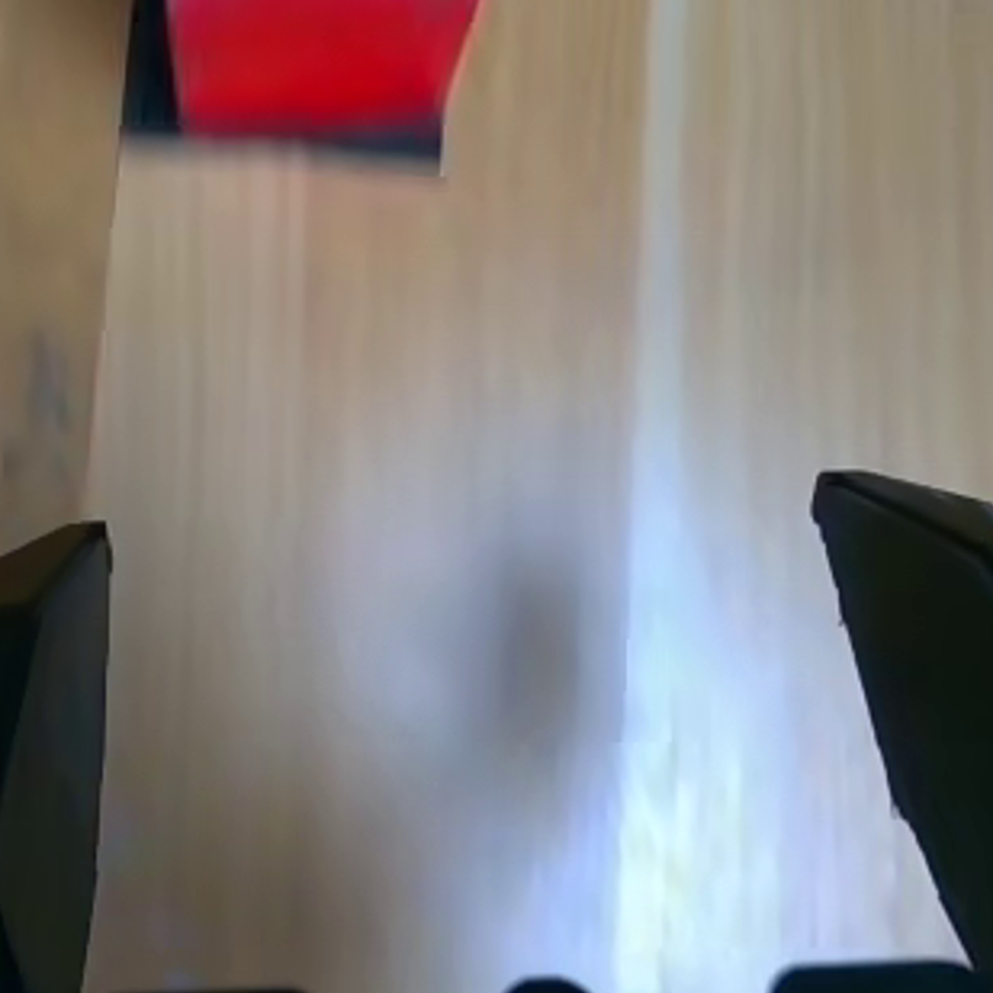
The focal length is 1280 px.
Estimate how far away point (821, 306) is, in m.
0.202
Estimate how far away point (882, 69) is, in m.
0.208
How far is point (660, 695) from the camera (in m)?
0.193
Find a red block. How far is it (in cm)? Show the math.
Location: (300, 43)
Endpoints: (175, 55), (469, 25)
Size in pixels = √((469 - 175)² + (55 - 25)²) = 296 px
True size ≈ 3.9 cm
Distance = focal length × true size / size in pixels = 1280 × 3.9 / 296 = 16.9 cm
